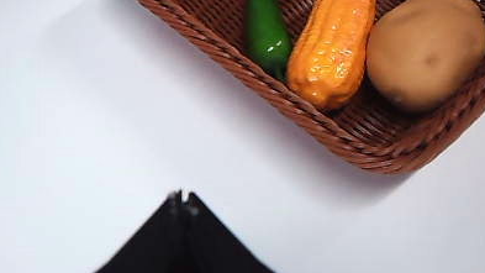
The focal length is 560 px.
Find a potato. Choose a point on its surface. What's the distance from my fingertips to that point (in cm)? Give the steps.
Where the fingertips would meet: pixel (183, 211), depth ≈ 13.3 cm
Potato: pixel (427, 45), depth ≈ 33.7 cm
Forward = object depth - fingertip depth = 33.7 - 13.3 = 20.4 cm
Right of the fingertips ≈ 14.6 cm
Down from the fingertips ≈ -5.9 cm
Total distance = √(forward² + right² + down²) = √(20.4² + 14.6² + (-5.9)²) = 25.8 cm
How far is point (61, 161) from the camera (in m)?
0.419
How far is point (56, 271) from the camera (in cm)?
36.9
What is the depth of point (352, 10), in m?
0.379
